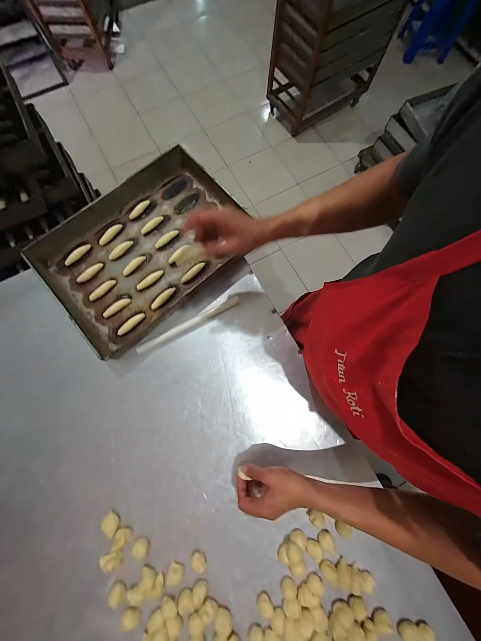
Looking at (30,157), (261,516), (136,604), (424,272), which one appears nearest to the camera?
(424,272)

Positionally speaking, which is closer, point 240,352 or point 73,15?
point 240,352

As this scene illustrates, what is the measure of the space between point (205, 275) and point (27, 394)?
511mm

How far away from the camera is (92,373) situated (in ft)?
1.794

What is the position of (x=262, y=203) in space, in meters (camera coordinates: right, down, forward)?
(0.169, -0.895, 1.672)

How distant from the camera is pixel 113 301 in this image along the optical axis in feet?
1.881

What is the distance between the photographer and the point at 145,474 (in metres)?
0.499

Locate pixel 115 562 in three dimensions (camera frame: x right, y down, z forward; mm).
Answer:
(-262, 507, 458)

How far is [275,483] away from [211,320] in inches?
14.44

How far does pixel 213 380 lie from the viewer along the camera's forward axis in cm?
54.4

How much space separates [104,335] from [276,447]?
50.1 cm

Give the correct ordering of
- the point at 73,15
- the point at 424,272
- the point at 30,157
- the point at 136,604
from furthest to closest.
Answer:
the point at 73,15, the point at 30,157, the point at 136,604, the point at 424,272

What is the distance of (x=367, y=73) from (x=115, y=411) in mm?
2675

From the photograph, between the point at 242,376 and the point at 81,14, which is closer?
the point at 242,376

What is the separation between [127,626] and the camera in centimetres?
43.8

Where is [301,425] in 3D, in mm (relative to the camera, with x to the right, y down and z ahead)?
(147, 251, 523)

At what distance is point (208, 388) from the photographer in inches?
21.24

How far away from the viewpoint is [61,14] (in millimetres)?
1555

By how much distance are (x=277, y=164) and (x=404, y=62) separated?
1.214 m

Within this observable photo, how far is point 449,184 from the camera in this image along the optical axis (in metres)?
0.207

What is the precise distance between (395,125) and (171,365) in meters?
2.035

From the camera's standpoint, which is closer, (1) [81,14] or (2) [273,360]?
(2) [273,360]

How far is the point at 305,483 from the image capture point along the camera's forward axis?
0.397 metres
